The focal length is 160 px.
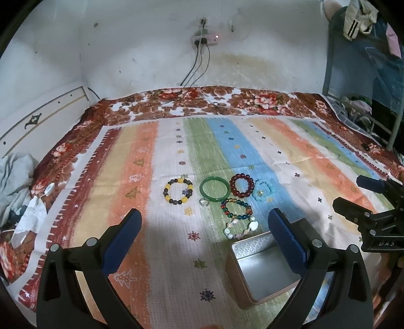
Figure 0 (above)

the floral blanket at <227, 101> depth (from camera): 939 millimetres.
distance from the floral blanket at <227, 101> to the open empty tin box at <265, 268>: 944 millimetres.
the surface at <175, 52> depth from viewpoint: 863 millimetres.
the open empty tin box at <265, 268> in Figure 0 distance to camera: 210 millimetres.
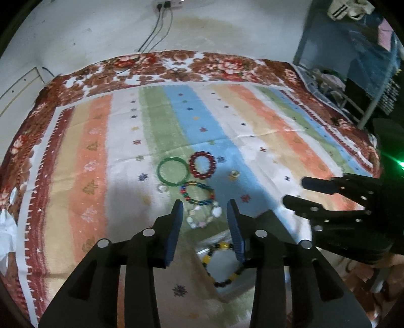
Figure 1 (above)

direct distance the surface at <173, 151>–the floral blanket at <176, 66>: 682 millimetres.
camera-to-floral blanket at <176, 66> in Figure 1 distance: 764 millimetres.
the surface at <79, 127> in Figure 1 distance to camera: 383 millimetres.
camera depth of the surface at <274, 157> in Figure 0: 480 millimetres.
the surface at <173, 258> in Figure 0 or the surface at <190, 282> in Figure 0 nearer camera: The surface at <190, 282> in Figure 0.
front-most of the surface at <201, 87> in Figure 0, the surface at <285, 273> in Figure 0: The surface at <285, 273> in Figure 0.
